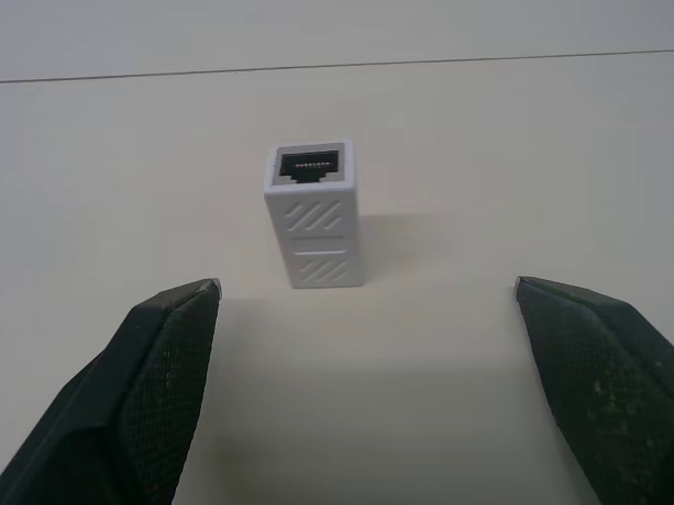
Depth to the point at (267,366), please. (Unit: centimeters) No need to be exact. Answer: 10 centimeters
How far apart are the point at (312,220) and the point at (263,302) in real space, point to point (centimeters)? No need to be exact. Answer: 3 centimeters
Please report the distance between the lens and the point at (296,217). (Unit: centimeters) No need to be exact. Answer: 10 centimeters
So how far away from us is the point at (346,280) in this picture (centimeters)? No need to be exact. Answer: 11 centimeters
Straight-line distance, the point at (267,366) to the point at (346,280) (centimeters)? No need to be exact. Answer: 3 centimeters
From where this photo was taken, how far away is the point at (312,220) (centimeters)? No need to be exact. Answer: 10 centimeters
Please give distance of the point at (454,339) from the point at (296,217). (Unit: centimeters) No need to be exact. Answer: 5 centimeters
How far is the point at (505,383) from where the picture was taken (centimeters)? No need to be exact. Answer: 10 centimeters
